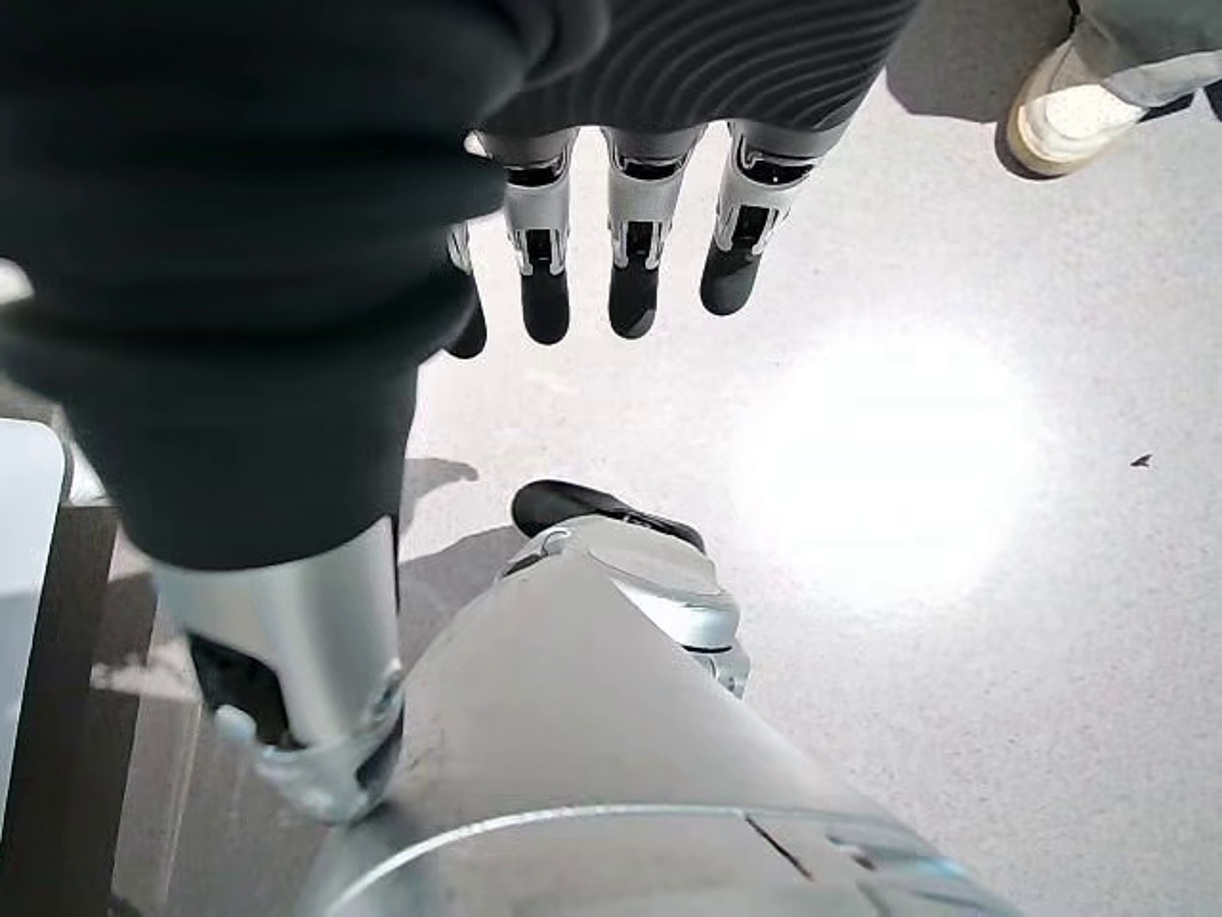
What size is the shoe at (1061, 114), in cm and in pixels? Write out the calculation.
Real size ~ 9.0 cm
Edge pixels: (1026, 82), (1100, 151)
Size in the image = sqrt((1100 - 1026)**2 + (151 - 82)**2) = 101 px
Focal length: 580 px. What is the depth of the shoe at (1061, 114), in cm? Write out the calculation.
Depth = focal length * real size / size in the image = 580 * 9.0 / 101 = 51.7 cm
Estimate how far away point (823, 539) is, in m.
0.550
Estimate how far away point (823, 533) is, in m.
0.550
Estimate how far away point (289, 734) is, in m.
0.073
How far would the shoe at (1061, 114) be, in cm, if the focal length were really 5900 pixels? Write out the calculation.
Depth = focal length * real size / size in the image = 5900 * 9.0 / 101 = 525.7 cm
